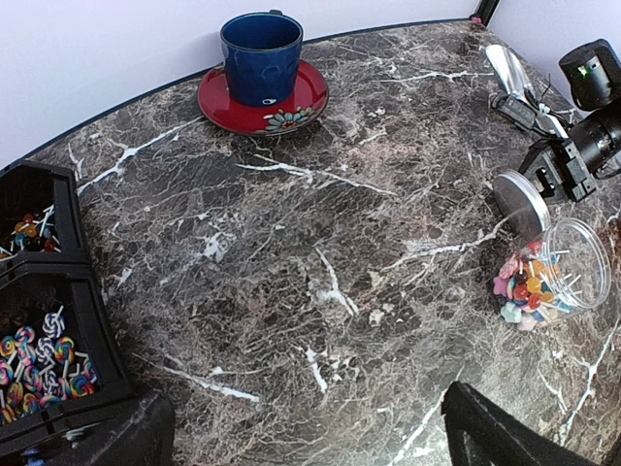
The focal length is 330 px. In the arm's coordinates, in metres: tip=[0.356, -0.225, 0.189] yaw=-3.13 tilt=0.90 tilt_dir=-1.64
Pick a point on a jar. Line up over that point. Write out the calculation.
Jar: at (555, 279)
Going straight down, the gripper lands at: (287, 400)
Offset right in the picture ≈ 0.212 m
Offset up in the picture ≈ 0.072 m
Picture right, in the arm's axes = (cos(yaw), sin(yaw)) = (cos(-3.13), sin(-3.13)) = (-1.000, -0.012)
Picture up, in the arm's axes = (-sin(yaw), cos(yaw)) = (0.012, -1.000)
Move = offset right × picture right + offset up × picture up = 0.212 × (-1.000, -0.012) + 0.072 × (0.012, -1.000) = (-0.211, -0.075) m
Target = tip + move = (0.356, -0.225) + (-0.211, -0.075) = (0.145, -0.300) m
Distance to move = √((-0.211)² + (-0.075)²) = 0.224 m
Lined up before the move (within 0.02 m)? 0.224 ≥ 0.02, so no
